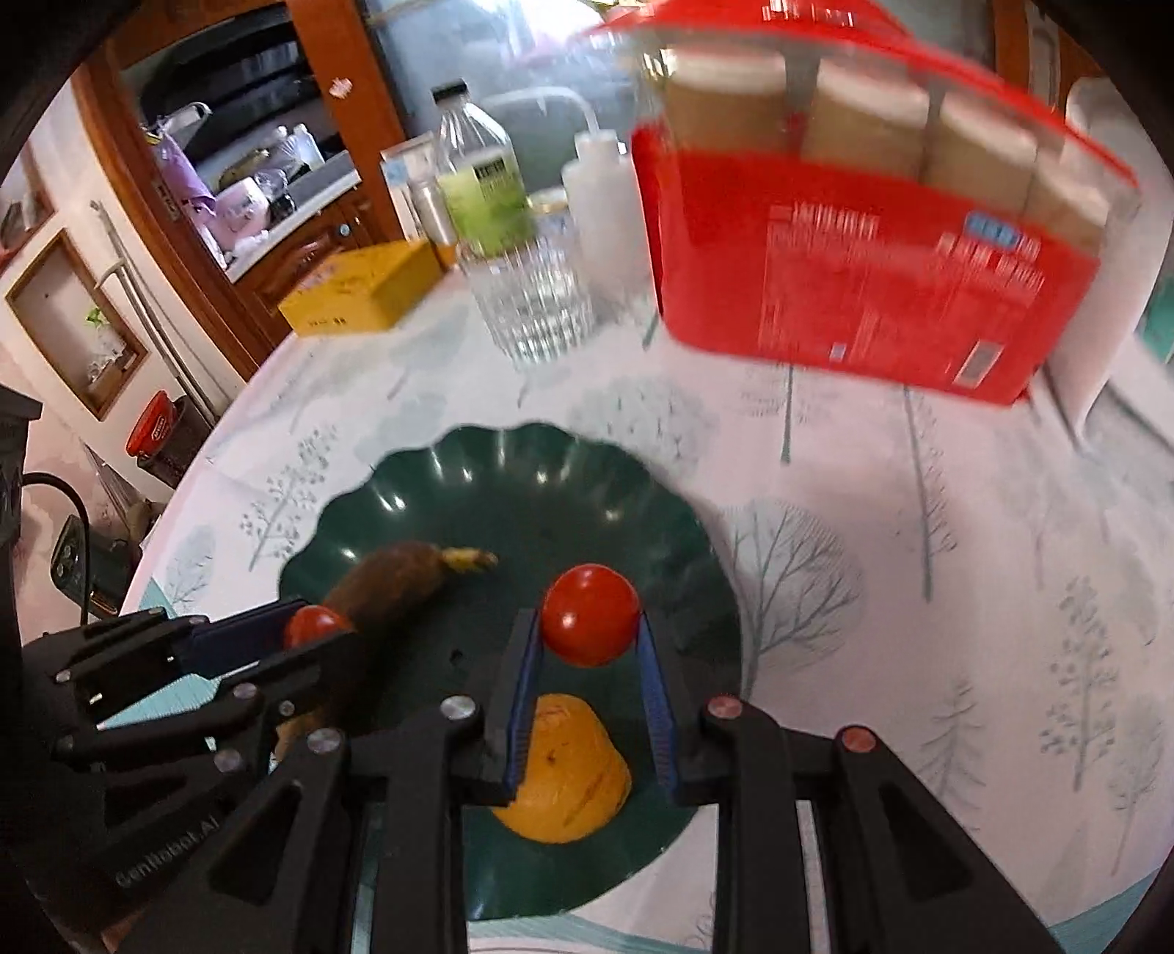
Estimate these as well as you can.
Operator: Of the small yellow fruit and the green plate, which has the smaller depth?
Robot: the small yellow fruit
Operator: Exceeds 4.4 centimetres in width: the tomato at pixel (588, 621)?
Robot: no
